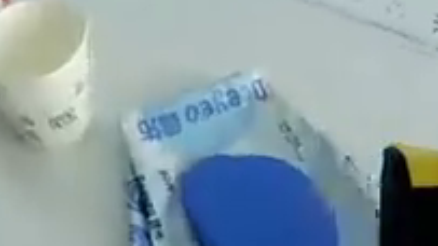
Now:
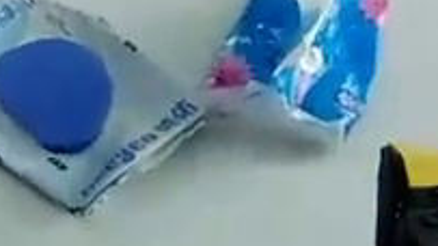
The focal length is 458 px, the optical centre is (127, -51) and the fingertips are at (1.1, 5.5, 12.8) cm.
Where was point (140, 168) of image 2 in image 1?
out of view
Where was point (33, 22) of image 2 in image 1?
[260, 124]
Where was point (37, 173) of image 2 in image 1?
out of view
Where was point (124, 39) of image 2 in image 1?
[367, 197]
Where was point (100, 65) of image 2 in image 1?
[329, 219]
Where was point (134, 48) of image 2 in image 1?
[377, 213]
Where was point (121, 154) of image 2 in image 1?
out of view
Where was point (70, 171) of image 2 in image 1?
out of view
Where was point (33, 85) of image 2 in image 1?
[238, 213]
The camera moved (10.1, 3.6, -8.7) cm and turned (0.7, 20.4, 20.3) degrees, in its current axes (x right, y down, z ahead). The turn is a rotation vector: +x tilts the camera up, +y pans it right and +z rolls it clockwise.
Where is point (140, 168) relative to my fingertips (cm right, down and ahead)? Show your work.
Same point in image 1: out of view, so can't triangulate
Estimated depth ≈ 25.0 cm
Right of the camera ≈ 0.7 cm
Down from the camera ≈ 13.0 cm
Offset = (right, down, depth) - fingertips = (0.7, 13.0, 25.0) - (1.1, 5.5, 12.8) = (-0.4, 7.5, 12.2) cm
Would the fingertips close on that exact spot? no
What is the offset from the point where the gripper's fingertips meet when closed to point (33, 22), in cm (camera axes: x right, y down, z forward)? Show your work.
Same point in image 1: (260, 124)
Lens distortion: too large to triangulate
Estimated depth ≈ 38.0 cm
Right of the camera ≈ -8.0 cm
Down from the camera ≈ 6.2 cm
Offset = (right, down, depth) - fingertips = (-8.0, 6.2, 38.0) - (1.1, 5.5, 12.8) = (-9.1, 0.7, 25.2) cm
Would the fingertips close on that exact spot? no
